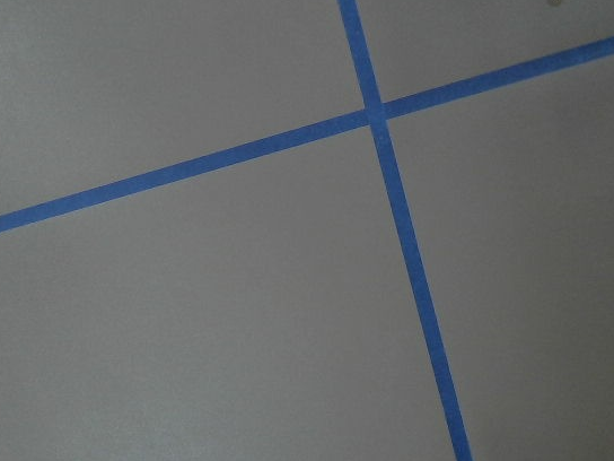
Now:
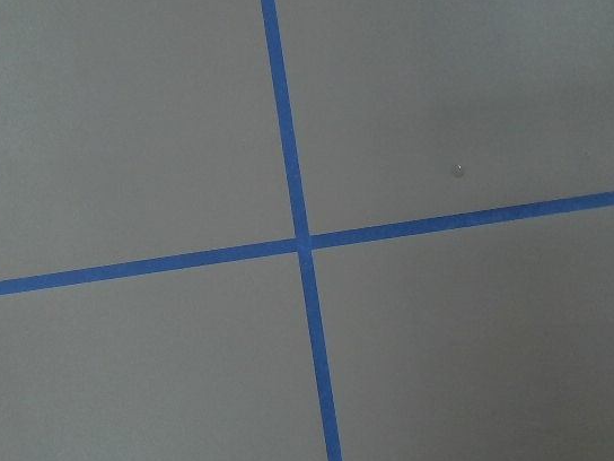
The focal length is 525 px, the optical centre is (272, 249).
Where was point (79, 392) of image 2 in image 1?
[144, 316]
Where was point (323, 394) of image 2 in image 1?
[417, 285]
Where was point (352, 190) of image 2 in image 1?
[428, 40]
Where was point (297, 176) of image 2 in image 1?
[359, 33]
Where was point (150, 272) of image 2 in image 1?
[202, 173]
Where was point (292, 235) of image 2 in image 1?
[361, 106]
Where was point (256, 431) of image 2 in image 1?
[345, 334]
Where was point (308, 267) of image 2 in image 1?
[384, 141]
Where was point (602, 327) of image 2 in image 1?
out of view
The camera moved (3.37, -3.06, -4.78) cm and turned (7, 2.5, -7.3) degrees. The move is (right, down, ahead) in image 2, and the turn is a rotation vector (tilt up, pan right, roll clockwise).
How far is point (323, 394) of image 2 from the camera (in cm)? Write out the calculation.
Match in image 1: (417, 285)
Lens distortion: small
Without the rotation = (417, 285) rotated by (-7, -2.5, 7.3) degrees = (385, 366)
Parallax in x = 385 - 323 = 62 px
Pixels from centre = 385 - 272 = 113 px
Depth = (focal length * move right - pixels from centre * move ahead) / parallax = (525 * 3.37 - 113 * (-4.78)) / 62 = (1769.25 - (-540.14)) / 62 = 2309.39 / 62 = 37.2 cm
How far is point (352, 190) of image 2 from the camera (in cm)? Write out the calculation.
Match in image 1: (428, 40)
Lens distortion: small
Without the rotation = (428, 40) rotated by (-7, -2.5, 7.3) degrees = (418, 132)
Parallax in x = 418 - 352 = 66 px
Pixels from centre = 418 - 272 = 146 px
Depth = (focal length * move right - pixels from centre * move ahead) / parallax = (525 * 3.37 - 146 * (-4.78)) / 66 = (1769.25 - (-697.88)) / 66 = 2467.13 / 66 = 37.4 cm
